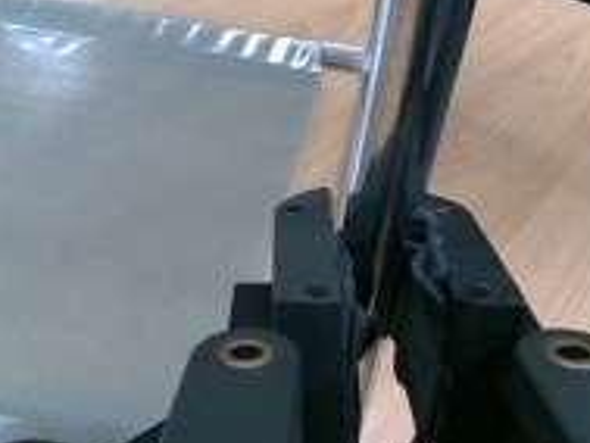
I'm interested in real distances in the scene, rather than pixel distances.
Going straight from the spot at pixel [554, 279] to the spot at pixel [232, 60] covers 7.6 in.
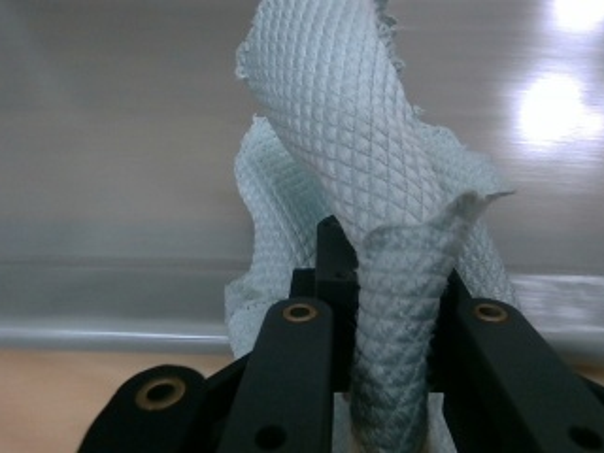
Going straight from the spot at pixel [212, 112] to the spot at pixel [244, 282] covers 3.8 in.
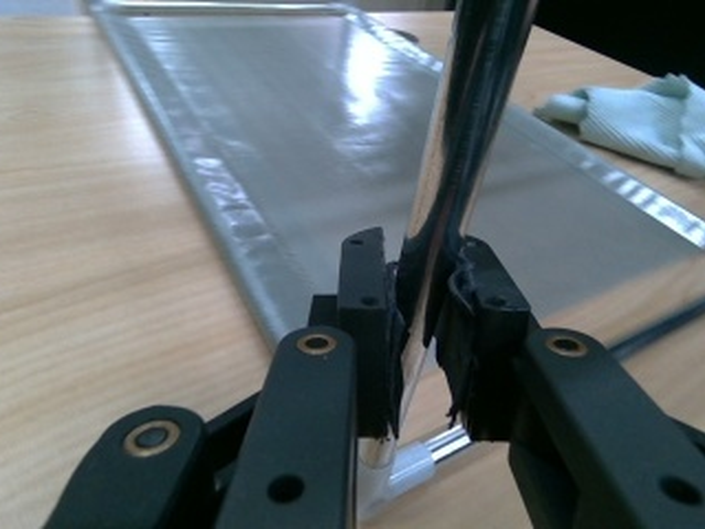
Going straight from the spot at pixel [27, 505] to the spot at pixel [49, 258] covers 4.1 in.
